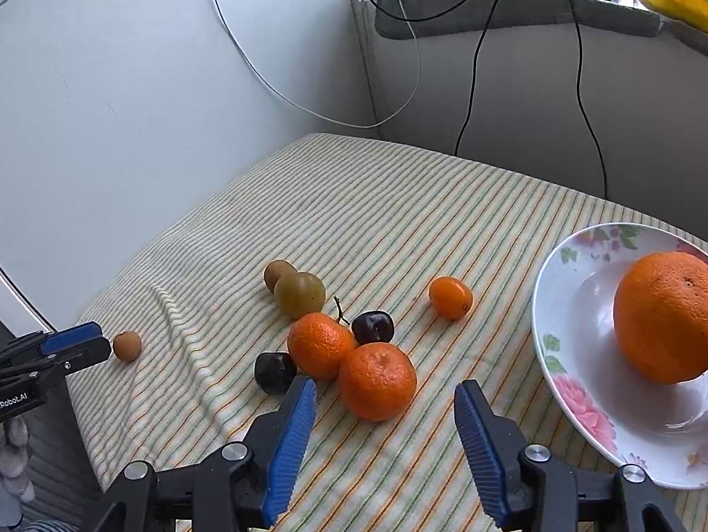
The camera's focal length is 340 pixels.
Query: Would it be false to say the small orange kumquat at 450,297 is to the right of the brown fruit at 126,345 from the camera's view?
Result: no
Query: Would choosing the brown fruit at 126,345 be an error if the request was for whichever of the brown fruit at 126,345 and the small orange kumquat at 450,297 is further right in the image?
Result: yes
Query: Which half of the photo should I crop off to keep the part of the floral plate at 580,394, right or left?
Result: left
